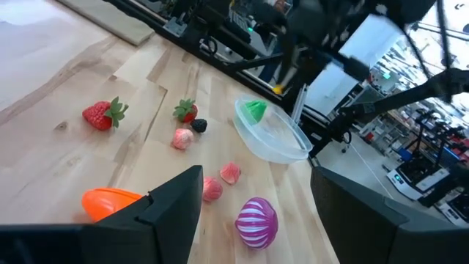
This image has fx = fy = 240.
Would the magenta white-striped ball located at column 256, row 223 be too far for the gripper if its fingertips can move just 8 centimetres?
yes
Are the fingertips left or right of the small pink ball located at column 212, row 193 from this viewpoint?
right
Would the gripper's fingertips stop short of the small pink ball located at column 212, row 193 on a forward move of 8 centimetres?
yes
